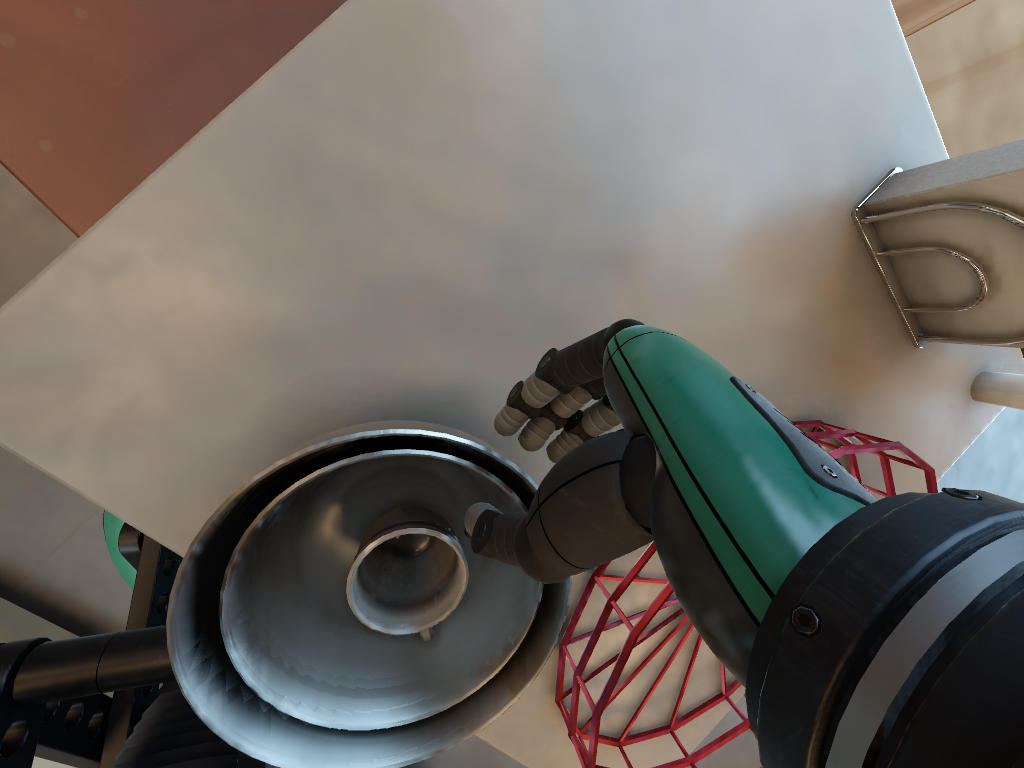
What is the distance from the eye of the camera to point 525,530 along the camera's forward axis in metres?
0.125

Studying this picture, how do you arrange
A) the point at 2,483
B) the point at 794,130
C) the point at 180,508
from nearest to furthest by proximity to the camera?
the point at 180,508 → the point at 794,130 → the point at 2,483

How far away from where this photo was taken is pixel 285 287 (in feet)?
0.736

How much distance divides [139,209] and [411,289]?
0.444 ft

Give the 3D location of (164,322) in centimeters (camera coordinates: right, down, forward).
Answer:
(-18.3, -3.2, 21.3)

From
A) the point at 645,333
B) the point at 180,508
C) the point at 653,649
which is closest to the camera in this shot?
the point at 645,333

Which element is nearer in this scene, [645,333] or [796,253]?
[645,333]

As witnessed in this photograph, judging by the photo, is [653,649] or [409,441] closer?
[409,441]

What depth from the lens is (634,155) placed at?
26.2 centimetres

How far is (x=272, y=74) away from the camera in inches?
8.09

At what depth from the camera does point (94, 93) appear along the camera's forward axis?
0.409 metres

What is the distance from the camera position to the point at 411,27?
0.712 ft

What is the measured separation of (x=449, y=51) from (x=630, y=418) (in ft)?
0.772

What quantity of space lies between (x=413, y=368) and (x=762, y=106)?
29.7 cm

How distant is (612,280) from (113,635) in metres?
0.497

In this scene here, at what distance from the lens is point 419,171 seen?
231 millimetres

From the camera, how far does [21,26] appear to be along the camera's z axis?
15.22 inches

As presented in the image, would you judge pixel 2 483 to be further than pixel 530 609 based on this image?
Yes

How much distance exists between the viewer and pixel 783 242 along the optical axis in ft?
0.995

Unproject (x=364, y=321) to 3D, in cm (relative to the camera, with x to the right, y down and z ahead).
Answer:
(-8.7, -3.7, 23.8)

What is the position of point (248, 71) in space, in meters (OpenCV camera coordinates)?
(-0.285, -0.338, 0.437)

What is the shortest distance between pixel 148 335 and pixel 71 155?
38.8cm

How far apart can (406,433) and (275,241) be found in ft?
0.446
